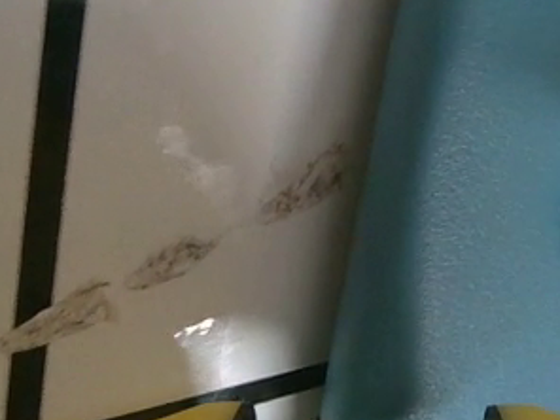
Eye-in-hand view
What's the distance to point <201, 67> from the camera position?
Somewhere near 8.3 cm.

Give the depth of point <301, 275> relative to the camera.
Maybe 10.3 cm.

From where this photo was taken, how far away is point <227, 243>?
I'd estimate 9.3 cm.

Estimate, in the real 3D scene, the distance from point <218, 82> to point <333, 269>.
About 3.5 cm.

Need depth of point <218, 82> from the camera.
About 8.5 cm from the camera.

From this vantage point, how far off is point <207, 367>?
9.8 cm from the camera.

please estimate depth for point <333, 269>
Depth: 10.7 cm.

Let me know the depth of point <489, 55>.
About 8.8 cm.

